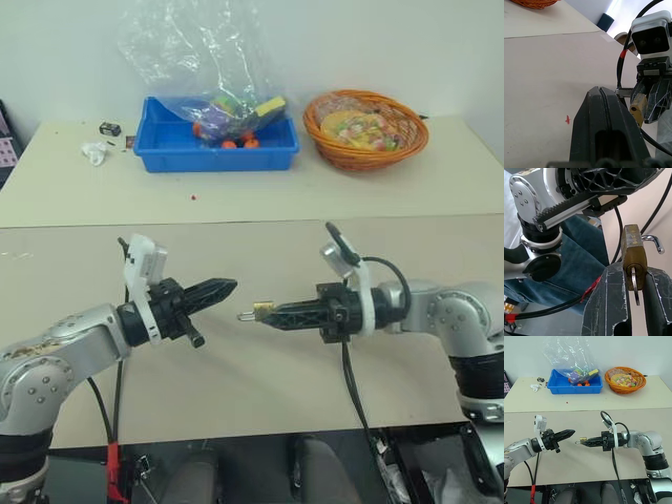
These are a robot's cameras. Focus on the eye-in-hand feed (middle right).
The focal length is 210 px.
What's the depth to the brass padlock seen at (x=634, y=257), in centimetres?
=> 8.3 centimeters
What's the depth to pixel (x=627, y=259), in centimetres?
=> 8.4 centimeters
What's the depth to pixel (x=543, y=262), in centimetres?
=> 34.4 centimeters
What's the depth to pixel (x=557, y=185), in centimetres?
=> 18.0 centimeters
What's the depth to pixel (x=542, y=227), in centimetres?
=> 15.2 centimeters
